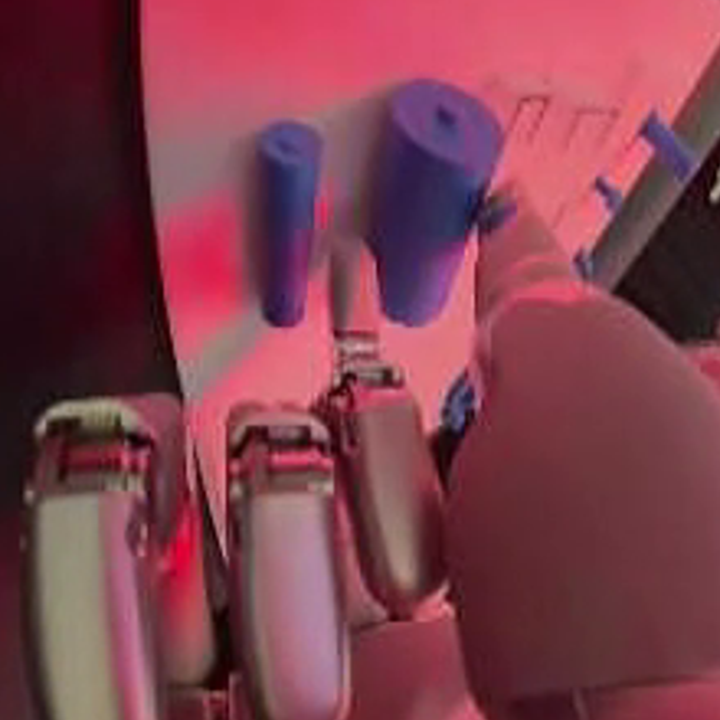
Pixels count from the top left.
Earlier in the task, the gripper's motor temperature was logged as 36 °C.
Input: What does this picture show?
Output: A robotic hand with metallic fingers reaches toward blue cylindrical objects on a pale surface under strong pinkish-red light.
Input: need distance the surface at (702, 1) to the blue cylinder at (430, 194)
Use inches. Roughly is fine. Don't use digits.
Output: nine inches
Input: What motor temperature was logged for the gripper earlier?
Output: 36 °C
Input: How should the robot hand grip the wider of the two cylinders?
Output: Gently, around its sides
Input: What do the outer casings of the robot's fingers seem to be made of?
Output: They seem to be made of smooth metal or metallic-looking plastic.
Input: How far apart are the surface at (315, 374) and the surface at (207, 158) in real space, point to point in inches? Roughly is fine. Don't use digits.
Output: four inches
